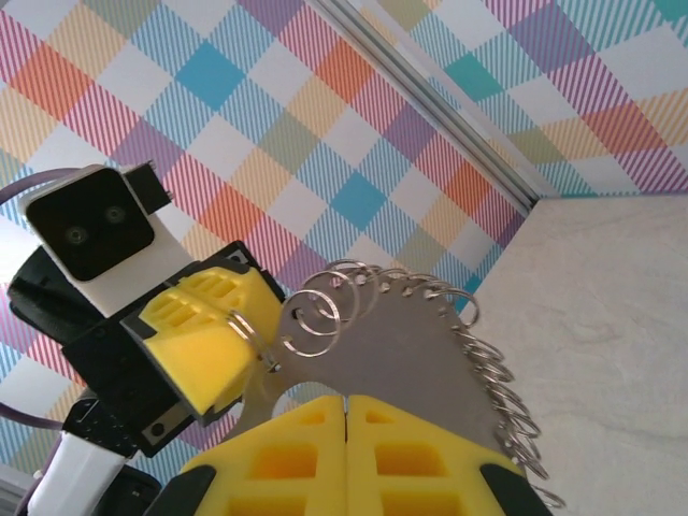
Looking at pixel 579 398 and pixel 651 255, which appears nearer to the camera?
pixel 579 398

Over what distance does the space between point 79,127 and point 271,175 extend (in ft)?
1.058

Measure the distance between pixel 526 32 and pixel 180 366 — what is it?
62.6 centimetres

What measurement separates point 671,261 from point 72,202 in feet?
2.208

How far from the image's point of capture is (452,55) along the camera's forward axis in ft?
2.310

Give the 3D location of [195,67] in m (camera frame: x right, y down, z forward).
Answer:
(-0.249, -0.333, 0.726)

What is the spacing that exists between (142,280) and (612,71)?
0.609 meters

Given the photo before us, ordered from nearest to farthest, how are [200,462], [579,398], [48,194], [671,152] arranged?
1. [200,462]
2. [48,194]
3. [579,398]
4. [671,152]

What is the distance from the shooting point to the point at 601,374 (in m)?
0.537

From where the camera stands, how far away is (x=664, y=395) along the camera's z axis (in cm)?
46.5

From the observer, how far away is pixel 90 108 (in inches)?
27.11

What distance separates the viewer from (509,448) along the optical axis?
16.1cm

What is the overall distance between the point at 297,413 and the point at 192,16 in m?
0.812

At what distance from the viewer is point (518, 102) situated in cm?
70.1

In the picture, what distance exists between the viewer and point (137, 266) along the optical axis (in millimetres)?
199

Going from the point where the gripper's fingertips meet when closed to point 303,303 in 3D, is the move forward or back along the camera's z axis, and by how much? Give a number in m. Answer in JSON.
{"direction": "forward", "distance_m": 0.057}

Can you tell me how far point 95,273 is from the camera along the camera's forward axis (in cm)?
18.8

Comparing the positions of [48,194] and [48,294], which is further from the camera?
[48,294]

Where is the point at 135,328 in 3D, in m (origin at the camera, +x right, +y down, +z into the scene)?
(-0.079, 0.027, 0.164)

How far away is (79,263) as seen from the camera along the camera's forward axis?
0.184 metres

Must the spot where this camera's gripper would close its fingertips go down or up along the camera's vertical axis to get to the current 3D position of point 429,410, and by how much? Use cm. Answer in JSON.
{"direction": "down", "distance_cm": 2.1}

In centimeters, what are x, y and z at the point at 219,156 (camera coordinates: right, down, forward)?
(-21.3, -18.4, 75.3)

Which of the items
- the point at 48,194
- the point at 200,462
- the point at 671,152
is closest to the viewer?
the point at 200,462

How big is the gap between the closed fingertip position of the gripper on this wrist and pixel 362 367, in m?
0.060

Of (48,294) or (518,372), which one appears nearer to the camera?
(48,294)

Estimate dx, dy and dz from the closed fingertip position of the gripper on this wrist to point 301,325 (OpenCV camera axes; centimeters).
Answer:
(-1.5, -1.2, 5.7)

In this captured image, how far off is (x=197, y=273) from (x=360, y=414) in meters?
0.132
